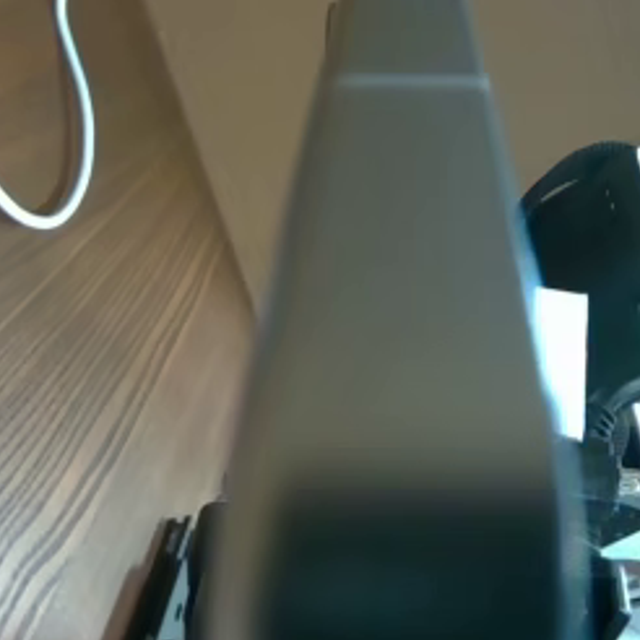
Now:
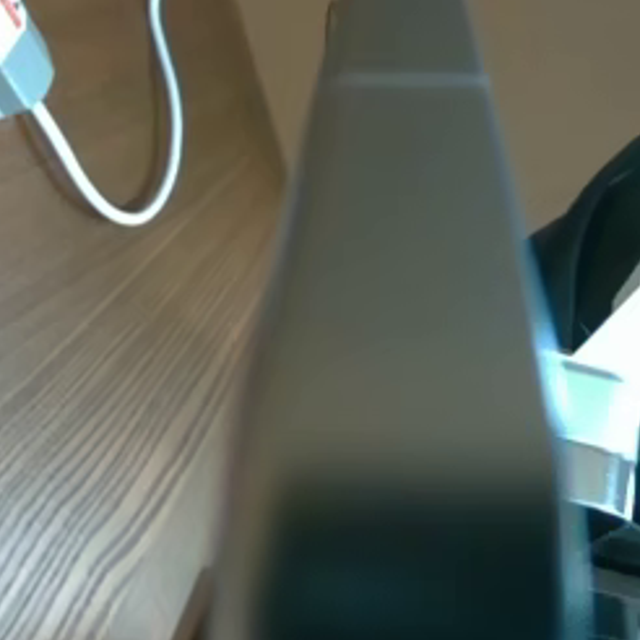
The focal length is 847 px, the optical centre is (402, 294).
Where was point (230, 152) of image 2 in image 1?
[144, 152]
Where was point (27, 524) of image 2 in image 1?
out of view
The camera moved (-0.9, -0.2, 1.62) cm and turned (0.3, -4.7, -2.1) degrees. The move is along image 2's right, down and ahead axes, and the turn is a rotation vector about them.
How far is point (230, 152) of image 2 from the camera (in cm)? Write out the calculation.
Match in image 1: (144, 152)
Lens distortion: small
Corrected for the turn = (144, 152) rotated by (-0.3, 4.7, 2.1) degrees = (224, 152)
Parallax in x = 224 - 230 = -6 px, too small to triangulate
Estimated depth ≈ 78.7 cm
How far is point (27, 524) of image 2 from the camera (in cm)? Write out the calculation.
Match in image 1: out of view, so can't triangulate
Estimated depth ≈ 42.1 cm
